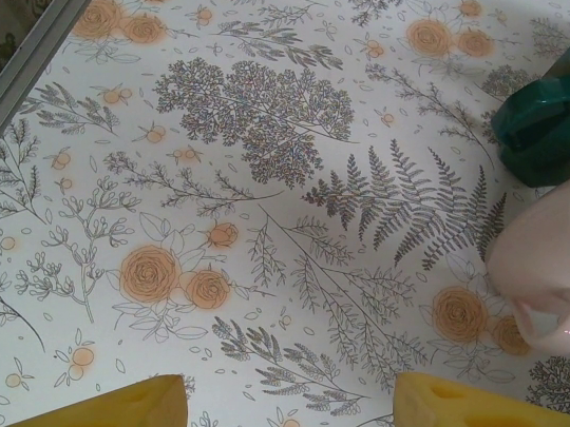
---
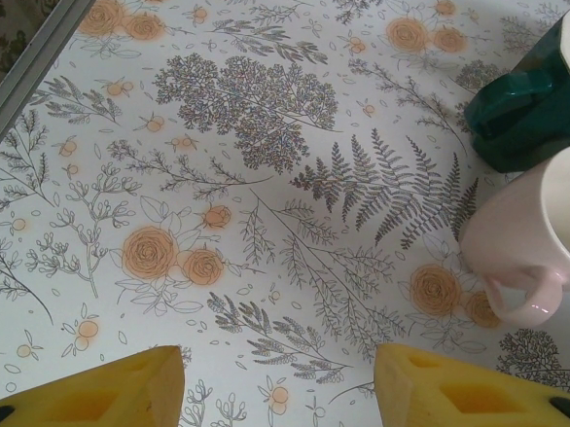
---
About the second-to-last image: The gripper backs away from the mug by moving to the left.
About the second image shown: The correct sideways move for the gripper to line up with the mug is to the right.
